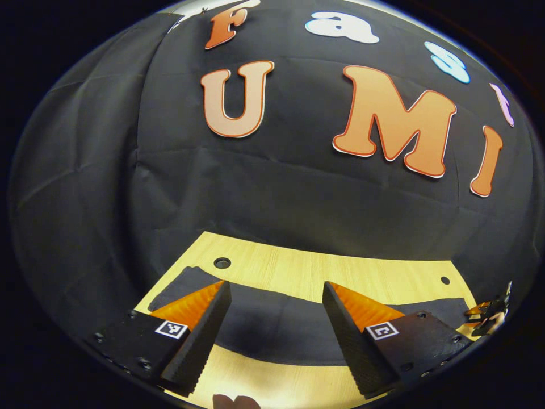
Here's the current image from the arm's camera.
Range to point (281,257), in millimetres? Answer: 627
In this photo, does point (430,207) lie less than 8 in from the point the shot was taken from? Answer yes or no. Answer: No
